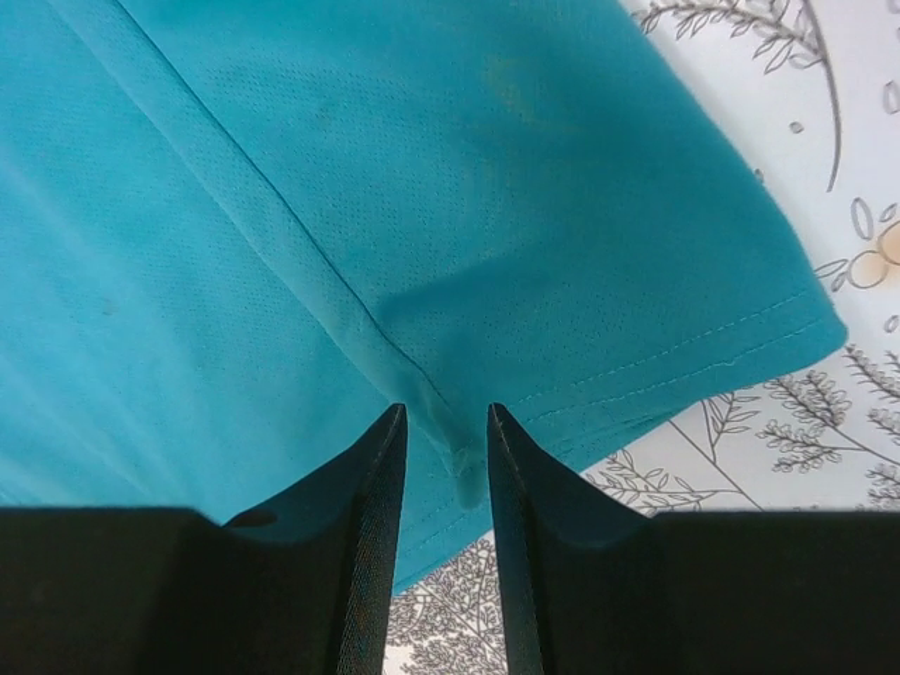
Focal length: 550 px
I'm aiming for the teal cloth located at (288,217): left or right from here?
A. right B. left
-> B
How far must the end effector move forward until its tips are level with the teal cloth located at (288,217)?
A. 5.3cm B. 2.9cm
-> A
